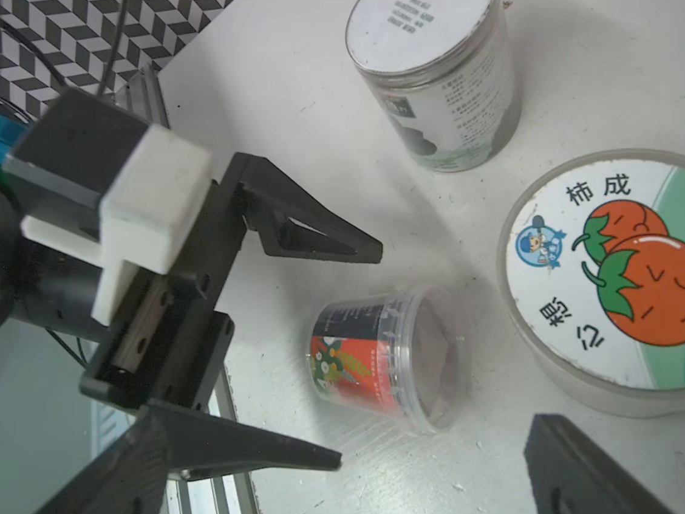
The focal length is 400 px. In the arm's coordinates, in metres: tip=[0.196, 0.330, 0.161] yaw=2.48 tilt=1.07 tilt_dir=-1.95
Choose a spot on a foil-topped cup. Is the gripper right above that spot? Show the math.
Foil-topped cup: at (376, 361)
Spot straight below the gripper: (458, 448)
Offset right in the image ≈ -0.022 m
Offset up in the image ≈ 0.033 m
Image right, in the arm's axes = (cos(yaw), sin(yaw)) = (cos(2.48), sin(2.48)) = (-0.789, 0.614)
Image up, in the arm's axes = (-sin(yaw), cos(yaw)) = (-0.614, -0.789)
Move = offset right × image right + offset up × image up = -0.022 × (-0.789, 0.614) + 0.033 × (-0.614, -0.789) = (-0.003, -0.040) m
New position = tip + move = (0.196, 0.330) + (-0.003, -0.040) = (0.193, 0.290) m
Length of the move = √((-0.003)² + (-0.040)²) = 0.040 m
Lined up (within 0.02 m)? 0.040 ≥ 0.02, so no
